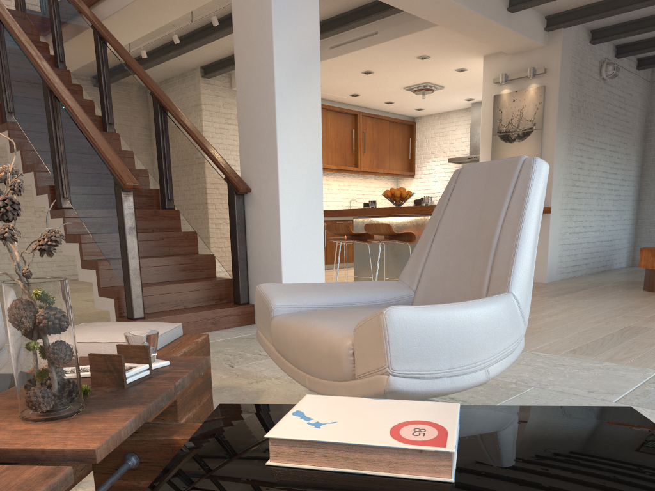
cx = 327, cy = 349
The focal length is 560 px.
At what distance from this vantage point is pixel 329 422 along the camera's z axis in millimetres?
1035

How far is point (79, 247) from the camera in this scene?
4.16 m

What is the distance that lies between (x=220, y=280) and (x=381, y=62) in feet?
14.8

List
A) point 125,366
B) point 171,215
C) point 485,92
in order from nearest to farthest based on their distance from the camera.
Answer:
point 125,366
point 171,215
point 485,92

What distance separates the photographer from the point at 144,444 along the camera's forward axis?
1.24 metres

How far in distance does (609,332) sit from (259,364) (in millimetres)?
2421

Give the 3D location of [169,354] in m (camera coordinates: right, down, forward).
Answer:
(-0.52, 0.02, 1.82)

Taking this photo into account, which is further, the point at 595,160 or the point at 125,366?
the point at 595,160

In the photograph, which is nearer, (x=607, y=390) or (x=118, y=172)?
(x=607, y=390)

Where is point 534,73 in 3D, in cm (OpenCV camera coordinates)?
(244, -326, 659)

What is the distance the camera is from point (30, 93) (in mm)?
4448

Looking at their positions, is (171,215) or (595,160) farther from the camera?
(595,160)

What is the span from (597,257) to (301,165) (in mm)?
5721

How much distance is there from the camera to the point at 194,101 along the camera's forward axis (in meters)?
8.29

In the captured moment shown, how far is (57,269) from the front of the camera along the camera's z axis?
854 centimetres

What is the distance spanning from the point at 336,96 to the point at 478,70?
2426mm

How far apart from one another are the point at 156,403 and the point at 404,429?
575mm

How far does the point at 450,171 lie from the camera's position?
10689mm

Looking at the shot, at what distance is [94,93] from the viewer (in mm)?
5575

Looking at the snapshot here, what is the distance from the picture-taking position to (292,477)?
94 cm

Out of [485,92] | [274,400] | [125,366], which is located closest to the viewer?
[125,366]

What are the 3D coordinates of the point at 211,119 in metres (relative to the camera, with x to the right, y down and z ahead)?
(-1.73, -3.43, 8.33)

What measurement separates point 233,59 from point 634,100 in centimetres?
588
